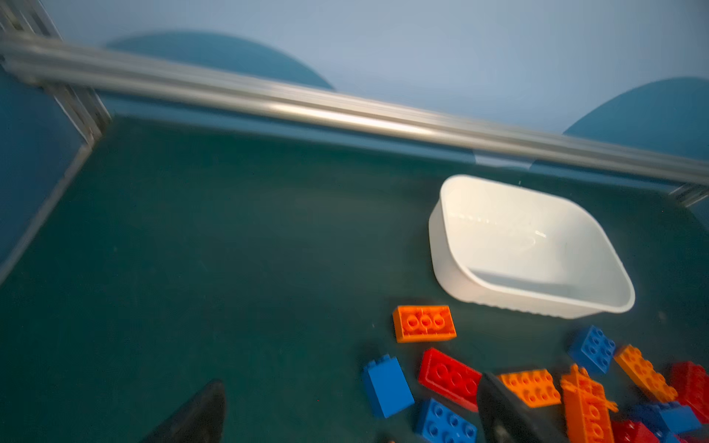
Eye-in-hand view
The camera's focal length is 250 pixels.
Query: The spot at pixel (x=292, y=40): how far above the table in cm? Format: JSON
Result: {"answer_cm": 12.4}
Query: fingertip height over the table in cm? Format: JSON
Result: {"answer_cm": 16.9}
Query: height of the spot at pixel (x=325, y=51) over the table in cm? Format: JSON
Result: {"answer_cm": 12.0}
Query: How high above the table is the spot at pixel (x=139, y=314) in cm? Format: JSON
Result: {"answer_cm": 0.0}
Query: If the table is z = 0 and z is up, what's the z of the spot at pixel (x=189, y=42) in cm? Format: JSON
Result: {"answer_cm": 9.9}
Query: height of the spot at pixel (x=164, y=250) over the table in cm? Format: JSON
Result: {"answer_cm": 0.0}
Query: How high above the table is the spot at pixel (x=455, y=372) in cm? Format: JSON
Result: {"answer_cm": 1.8}
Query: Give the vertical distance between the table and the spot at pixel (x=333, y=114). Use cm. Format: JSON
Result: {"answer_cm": 6.6}
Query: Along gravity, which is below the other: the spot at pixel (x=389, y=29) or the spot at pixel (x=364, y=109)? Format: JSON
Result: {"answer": "spot at pixel (x=364, y=109)"}
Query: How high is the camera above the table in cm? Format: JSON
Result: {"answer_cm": 27.4}
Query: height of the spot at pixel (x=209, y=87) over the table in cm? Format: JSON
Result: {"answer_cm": 7.2}
